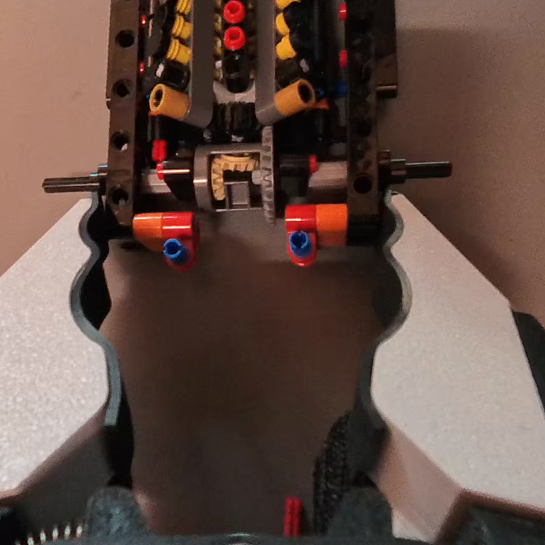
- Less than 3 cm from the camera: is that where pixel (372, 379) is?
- No
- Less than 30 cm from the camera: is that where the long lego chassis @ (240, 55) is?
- Yes
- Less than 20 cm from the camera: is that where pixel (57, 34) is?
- Yes
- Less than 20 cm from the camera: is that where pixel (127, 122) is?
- Yes
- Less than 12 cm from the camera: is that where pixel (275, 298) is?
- No
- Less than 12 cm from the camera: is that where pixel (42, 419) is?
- Yes
